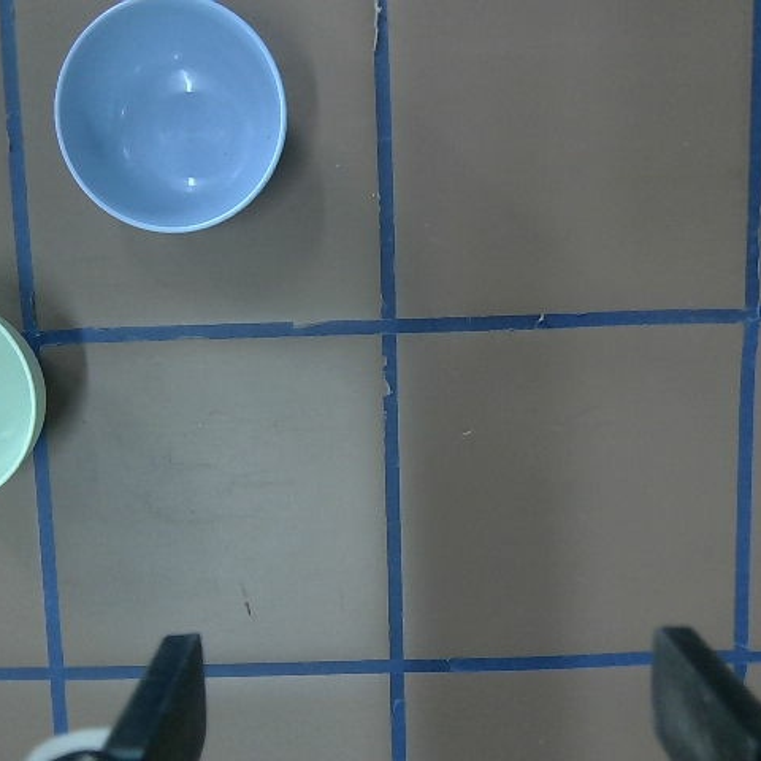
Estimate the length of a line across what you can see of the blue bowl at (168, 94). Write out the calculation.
Physical span ≈ 13.4 cm
Edges: (54, 116), (286, 116)
Span in the image = 286 − 54 = 232 px
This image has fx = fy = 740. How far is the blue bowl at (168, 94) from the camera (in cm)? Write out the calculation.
Distance from the camera = focal length × physical span / span in the image = 740 × 13.4 / 232 = 42.7 cm
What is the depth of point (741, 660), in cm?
51.0
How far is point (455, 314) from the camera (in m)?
0.49
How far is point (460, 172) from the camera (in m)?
0.48
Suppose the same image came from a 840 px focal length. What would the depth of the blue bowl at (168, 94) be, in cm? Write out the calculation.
Distance from the camera = focal length × physical span / span in the image = 840 × 13.4 / 232 = 48.5 cm
